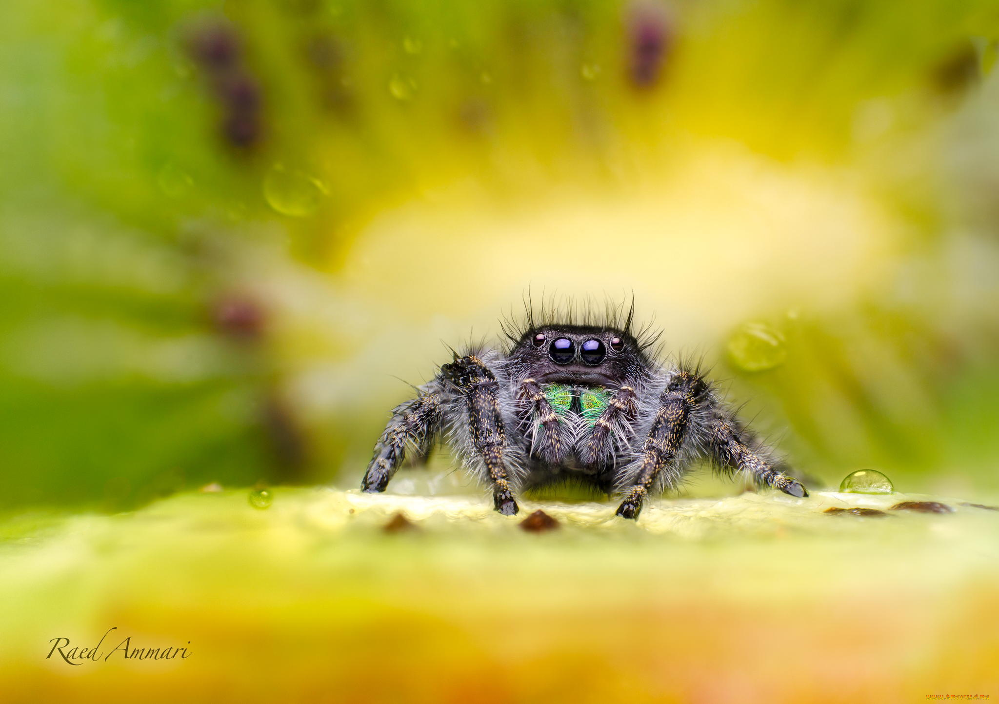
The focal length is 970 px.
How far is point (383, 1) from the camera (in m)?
0.03
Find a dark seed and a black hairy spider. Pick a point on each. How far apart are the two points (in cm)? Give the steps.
Dark seed: pixel (856, 511), depth ≈ 2.5 cm
Black hairy spider: pixel (574, 415), depth ≈ 3.1 cm
Gap in the image plane ≈ 0.7 cm
Depth gap = 3.1 − 2.5 = 0.6 cm
Total distance = √(gap in the image plane² + depth gap²) = √(0.7² + 0.6²) = 0.9 cm
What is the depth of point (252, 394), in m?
0.04
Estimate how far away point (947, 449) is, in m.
0.03
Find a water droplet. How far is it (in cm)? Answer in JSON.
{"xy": [293, 192], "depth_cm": 3.7}
